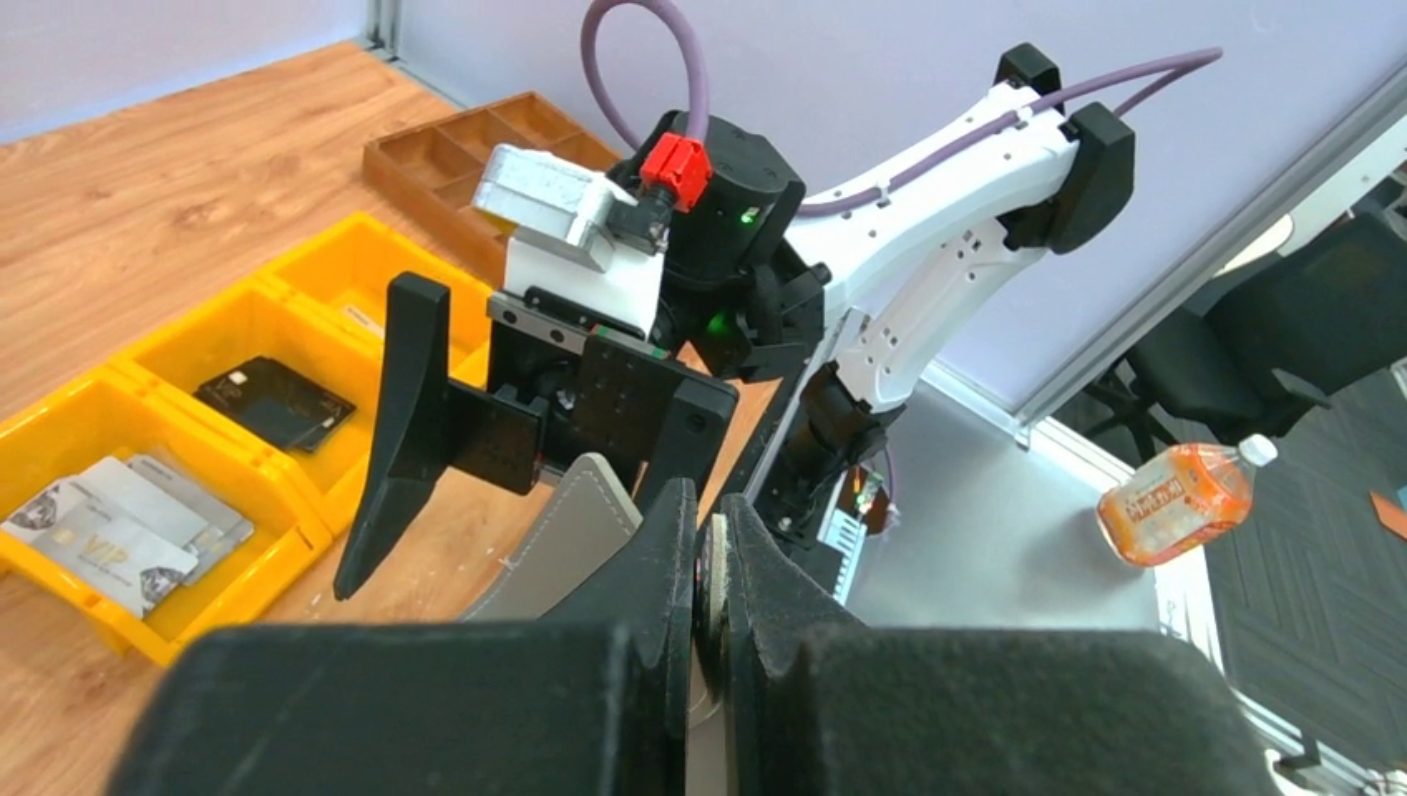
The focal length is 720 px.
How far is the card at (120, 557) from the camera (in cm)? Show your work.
True size ≈ 8.5 cm
Endpoints: (60, 518), (170, 589)
Size in the image = √((170 - 60)² + (589 - 518)²) = 131 px
Distance from the camera = focal length · true size / size in the image = 720 · 8.5 / 131 = 46.7 cm
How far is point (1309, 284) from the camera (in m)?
2.241
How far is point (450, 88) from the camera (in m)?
0.998
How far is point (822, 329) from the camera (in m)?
0.402
